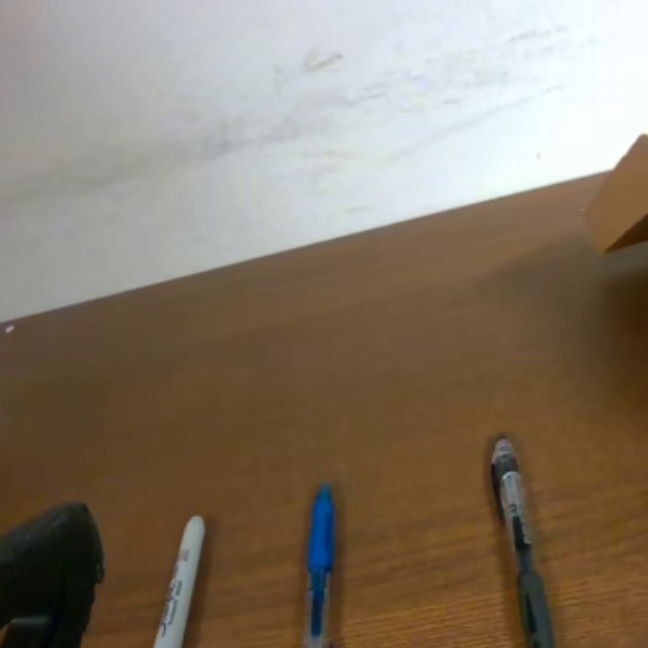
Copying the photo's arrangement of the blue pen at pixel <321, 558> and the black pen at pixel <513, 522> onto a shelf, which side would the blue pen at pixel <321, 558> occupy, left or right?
left
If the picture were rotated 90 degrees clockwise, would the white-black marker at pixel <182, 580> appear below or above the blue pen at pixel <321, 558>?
above
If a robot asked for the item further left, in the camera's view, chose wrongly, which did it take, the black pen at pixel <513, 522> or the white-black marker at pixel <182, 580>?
the black pen
